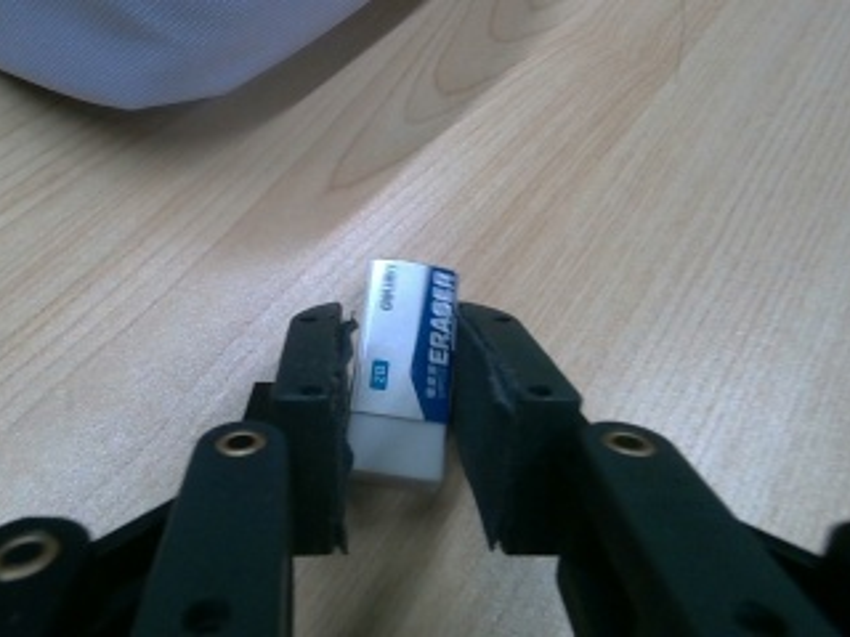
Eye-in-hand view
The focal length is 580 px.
Measured end to end, the small white eraser at (407, 330) is approximately 4 cm.
